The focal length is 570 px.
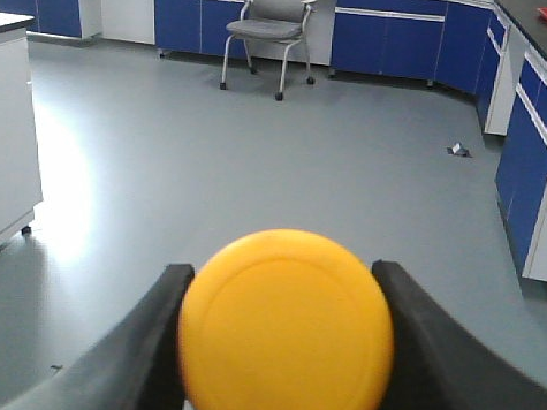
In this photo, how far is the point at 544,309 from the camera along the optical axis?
1907mm

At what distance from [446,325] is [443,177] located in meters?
2.857

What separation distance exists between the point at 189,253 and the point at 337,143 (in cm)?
138.7

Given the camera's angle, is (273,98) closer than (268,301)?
No

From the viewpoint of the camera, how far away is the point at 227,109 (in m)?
3.596

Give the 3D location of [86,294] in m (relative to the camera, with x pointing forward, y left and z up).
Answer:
(1.846, 0.589, -0.280)

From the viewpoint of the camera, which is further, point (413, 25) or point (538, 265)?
point (413, 25)

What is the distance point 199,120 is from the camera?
3.392 m

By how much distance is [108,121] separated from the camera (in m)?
3.293

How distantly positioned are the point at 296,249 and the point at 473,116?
391.2 cm

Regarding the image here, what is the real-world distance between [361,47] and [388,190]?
1.959m

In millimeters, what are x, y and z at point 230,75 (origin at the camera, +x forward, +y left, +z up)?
(4359, 331, 1005)

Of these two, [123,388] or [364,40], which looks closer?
[123,388]

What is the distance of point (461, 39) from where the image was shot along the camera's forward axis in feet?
12.948

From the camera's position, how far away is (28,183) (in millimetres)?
2084

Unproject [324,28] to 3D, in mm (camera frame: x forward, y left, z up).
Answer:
(4511, -408, 1428)

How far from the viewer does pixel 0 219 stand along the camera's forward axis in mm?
1987

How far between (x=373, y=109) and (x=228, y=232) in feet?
6.169

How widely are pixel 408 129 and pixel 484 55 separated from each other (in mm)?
862

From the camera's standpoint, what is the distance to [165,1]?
4478mm

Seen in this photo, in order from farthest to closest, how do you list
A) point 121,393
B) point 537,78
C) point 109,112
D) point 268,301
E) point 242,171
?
point 109,112 > point 242,171 > point 537,78 > point 268,301 > point 121,393

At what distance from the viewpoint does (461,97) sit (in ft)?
13.513

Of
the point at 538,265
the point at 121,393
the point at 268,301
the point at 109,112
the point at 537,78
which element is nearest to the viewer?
the point at 121,393
